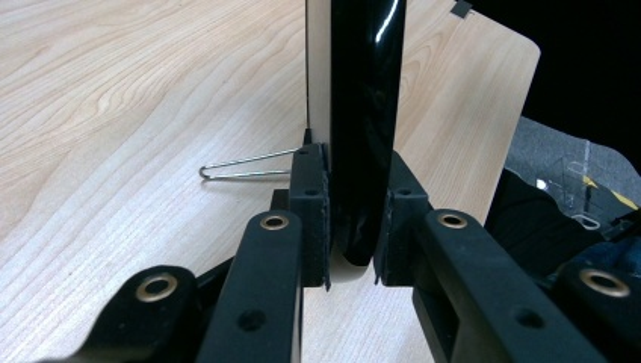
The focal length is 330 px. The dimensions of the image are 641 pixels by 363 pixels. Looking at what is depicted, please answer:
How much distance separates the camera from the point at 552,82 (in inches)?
40.03

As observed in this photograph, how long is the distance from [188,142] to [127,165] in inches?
1.62

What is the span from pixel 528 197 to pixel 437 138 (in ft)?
0.482

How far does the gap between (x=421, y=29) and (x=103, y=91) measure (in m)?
0.337

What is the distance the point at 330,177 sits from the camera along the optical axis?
8.8cm

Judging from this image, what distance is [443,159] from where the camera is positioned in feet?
0.904

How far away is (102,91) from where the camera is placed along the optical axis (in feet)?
0.790

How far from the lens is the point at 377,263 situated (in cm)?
9.3

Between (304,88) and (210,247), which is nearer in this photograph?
(210,247)

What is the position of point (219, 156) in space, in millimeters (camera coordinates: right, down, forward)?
(-70, -17, 231)

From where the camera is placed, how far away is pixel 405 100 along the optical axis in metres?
0.308

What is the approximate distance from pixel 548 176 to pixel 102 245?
4.878ft

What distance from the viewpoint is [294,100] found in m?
0.277

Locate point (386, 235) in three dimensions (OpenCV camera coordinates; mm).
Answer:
(18, 14, 87)

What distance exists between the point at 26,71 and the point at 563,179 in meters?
1.561

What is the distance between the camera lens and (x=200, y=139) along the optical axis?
23.5 cm

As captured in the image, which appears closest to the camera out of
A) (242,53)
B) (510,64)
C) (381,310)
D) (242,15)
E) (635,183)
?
(381,310)

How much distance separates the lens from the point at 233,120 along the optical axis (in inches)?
9.90

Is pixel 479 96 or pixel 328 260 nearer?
pixel 328 260

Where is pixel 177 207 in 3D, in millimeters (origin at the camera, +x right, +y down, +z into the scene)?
(-88, 17, 203)

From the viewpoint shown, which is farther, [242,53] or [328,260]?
[242,53]

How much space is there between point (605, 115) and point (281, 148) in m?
1.242

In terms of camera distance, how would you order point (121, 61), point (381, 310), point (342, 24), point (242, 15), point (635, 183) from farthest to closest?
point (635, 183) → point (242, 15) → point (121, 61) → point (381, 310) → point (342, 24)
